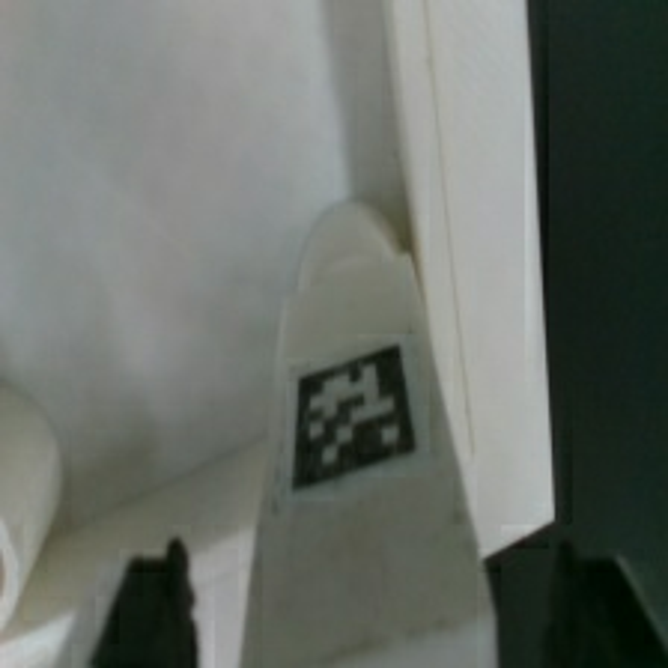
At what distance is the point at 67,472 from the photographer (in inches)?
6.06

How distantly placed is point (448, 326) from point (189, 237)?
7.5 centimetres

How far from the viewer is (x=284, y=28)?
0.125 m

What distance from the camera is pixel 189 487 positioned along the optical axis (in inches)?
5.98

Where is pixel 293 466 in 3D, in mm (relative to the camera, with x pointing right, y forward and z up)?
(-8, 80, -13)

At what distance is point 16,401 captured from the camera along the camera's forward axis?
5.68 inches

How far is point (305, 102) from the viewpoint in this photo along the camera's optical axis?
13.0 cm

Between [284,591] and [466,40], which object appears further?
[466,40]

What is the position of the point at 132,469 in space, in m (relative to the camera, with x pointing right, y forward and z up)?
(-0.067, 0.155, -0.026)

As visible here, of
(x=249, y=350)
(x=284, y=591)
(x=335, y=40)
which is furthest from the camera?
(x=249, y=350)

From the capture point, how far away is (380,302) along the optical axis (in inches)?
4.03

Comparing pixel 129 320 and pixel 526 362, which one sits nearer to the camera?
pixel 526 362

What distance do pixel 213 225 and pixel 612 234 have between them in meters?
0.121

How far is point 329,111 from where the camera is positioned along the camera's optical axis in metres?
0.131

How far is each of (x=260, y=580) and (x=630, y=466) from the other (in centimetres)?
14.9

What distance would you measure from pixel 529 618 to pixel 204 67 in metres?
0.158

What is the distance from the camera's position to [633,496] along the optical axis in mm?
168

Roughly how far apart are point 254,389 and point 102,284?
0.157 feet

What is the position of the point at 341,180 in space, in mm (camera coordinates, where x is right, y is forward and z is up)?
(1, 136, 24)

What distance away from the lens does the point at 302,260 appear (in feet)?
0.451

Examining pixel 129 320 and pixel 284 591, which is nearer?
pixel 284 591

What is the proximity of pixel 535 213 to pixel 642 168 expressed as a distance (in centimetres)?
5.3

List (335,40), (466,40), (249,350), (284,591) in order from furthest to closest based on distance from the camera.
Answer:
(249,350), (335,40), (466,40), (284,591)
